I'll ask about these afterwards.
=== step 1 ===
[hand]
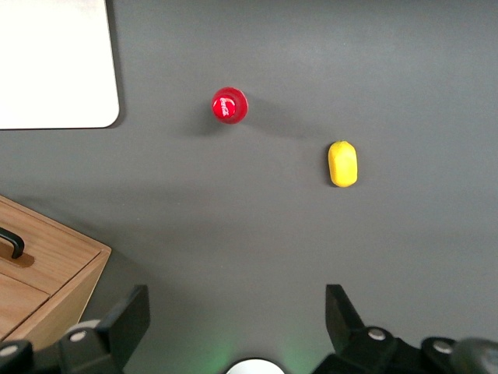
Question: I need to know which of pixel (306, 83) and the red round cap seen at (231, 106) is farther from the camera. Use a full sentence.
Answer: Of pixel (306, 83) and the red round cap seen at (231, 106), the camera is farther from pixel (306, 83).

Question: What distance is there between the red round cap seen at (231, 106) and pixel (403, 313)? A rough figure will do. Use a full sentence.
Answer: The red round cap seen at (231, 106) and pixel (403, 313) sit about 588mm from each other.

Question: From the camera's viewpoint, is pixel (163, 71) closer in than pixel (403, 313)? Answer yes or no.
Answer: Yes

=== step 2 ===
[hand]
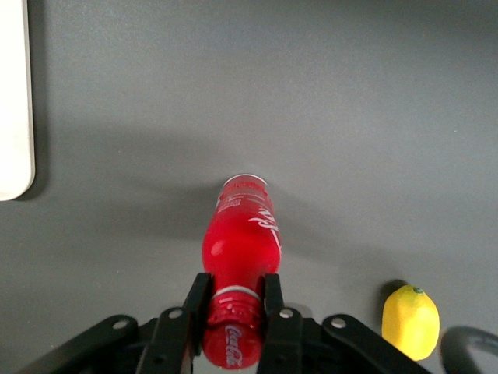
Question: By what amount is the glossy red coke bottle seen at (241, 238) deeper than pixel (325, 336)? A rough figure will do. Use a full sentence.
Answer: Along the optical axis, the glossy red coke bottle seen at (241, 238) is offset behind pixel (325, 336) by 65mm.

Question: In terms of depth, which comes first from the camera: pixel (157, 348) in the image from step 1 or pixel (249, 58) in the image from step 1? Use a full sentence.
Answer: Checking pixel (157, 348) in the image from step 1 against pixel (249, 58) in the image from step 1, the one with less depth is pixel (249, 58) in the image from step 1.

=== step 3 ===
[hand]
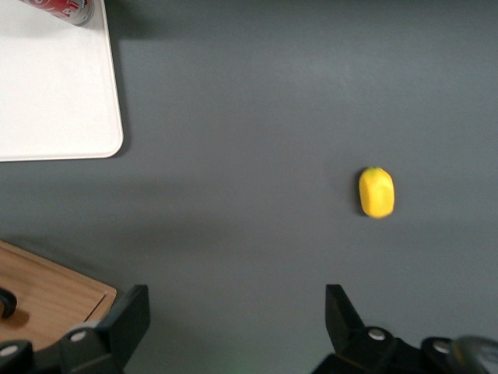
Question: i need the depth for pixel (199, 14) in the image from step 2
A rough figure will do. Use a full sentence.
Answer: The camera sees pixel (199, 14) in the image from step 2 at a depth of 247mm.

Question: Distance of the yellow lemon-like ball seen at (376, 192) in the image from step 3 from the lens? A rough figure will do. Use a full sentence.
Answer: The distance between the lens and the yellow lemon-like ball seen at (376, 192) in the image from step 3 is 449mm.

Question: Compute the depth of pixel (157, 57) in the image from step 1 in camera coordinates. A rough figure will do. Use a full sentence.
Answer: From the look of it, pixel (157, 57) in the image from step 1 is 497mm from the camera.

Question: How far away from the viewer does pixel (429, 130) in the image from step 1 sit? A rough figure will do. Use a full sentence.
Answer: Pixel (429, 130) in the image from step 1 sits 535mm from the camera.

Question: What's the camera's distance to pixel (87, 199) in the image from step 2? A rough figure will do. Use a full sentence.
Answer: The depth of pixel (87, 199) in the image from step 2 is 290mm.

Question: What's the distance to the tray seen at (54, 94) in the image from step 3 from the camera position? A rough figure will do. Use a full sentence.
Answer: The scene depth at the tray seen at (54, 94) in the image from step 3 is 436mm.

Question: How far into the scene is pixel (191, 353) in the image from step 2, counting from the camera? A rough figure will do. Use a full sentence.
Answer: The range from the camera to pixel (191, 353) in the image from step 2 is 108mm.

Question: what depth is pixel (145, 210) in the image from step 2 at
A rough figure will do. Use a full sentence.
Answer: Pixel (145, 210) in the image from step 2 has a depth from the camera of 294mm.

